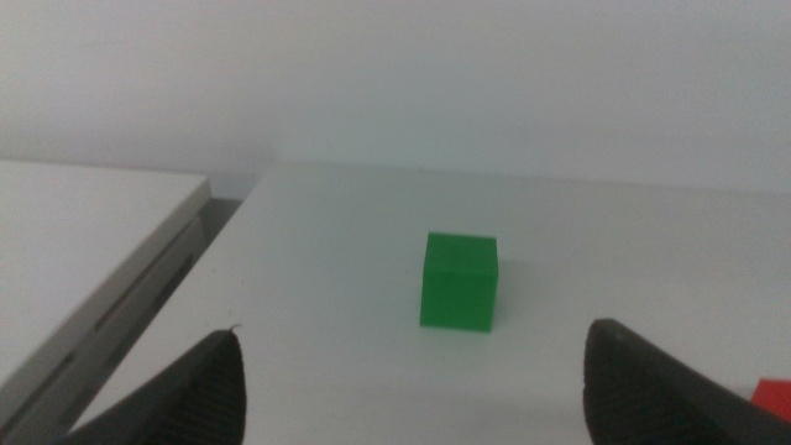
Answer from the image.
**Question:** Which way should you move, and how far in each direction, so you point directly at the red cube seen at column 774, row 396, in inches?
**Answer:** 7.1 inches right; 4.3 inches down

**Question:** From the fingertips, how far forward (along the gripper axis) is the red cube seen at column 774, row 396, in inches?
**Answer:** 4.7 inches

